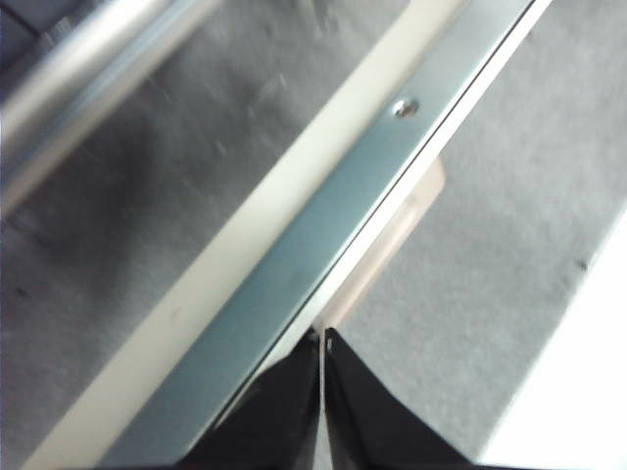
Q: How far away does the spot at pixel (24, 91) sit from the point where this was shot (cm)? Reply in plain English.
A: 17.7 cm, roughly.
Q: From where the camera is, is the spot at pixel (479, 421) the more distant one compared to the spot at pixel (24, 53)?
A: Yes
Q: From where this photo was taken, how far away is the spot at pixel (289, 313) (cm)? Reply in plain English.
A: It's 9.8 cm away.
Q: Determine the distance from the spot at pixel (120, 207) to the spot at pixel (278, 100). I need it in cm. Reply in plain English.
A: I get 10.7 cm.
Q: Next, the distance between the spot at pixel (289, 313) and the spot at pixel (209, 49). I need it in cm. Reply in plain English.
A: Straight line: 20.8 cm.
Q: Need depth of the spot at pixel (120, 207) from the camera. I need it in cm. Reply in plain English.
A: The depth is 23.6 cm.
